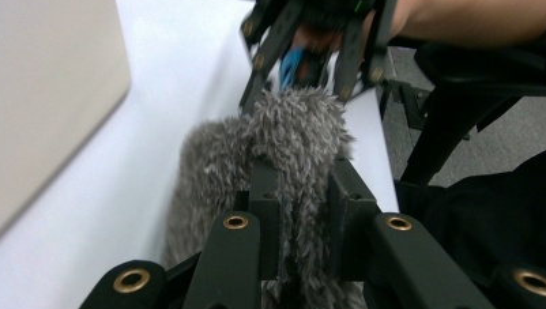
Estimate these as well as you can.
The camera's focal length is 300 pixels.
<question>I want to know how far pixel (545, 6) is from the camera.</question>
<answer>about 33.1 centimetres</answer>
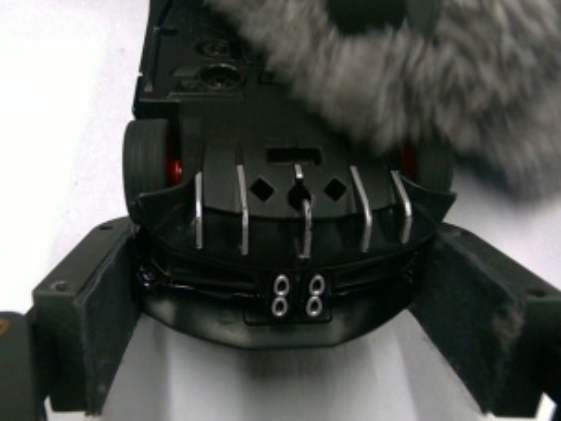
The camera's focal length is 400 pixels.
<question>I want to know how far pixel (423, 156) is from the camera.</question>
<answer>about 7.8 centimetres</answer>
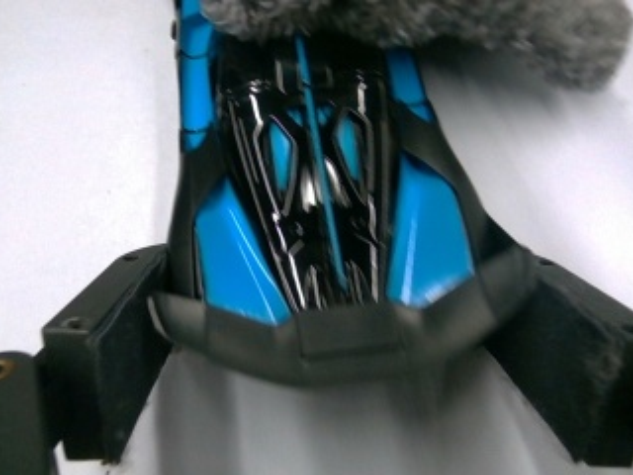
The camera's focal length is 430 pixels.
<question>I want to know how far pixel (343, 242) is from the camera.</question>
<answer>about 7.8 centimetres</answer>
